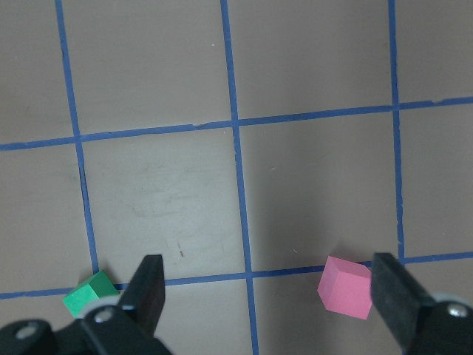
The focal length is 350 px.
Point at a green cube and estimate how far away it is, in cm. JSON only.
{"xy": [97, 286], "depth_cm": 50.7}
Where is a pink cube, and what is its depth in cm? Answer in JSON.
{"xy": [345, 282], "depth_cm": 46.9}
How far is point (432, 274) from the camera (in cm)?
53.5
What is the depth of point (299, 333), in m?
0.546
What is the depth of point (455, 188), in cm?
52.1
